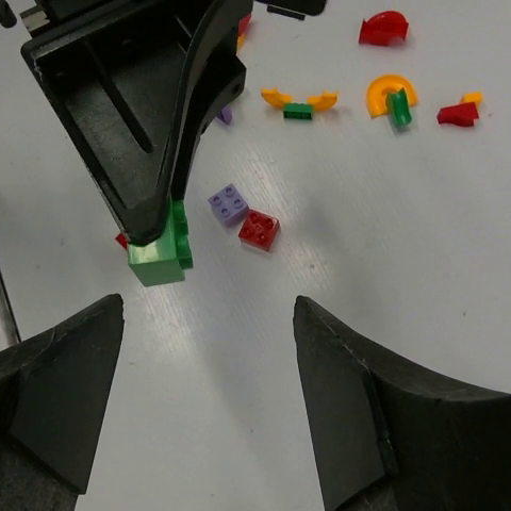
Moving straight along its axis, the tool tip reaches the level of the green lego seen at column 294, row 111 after 32.2cm.
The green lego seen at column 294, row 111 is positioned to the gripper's right.
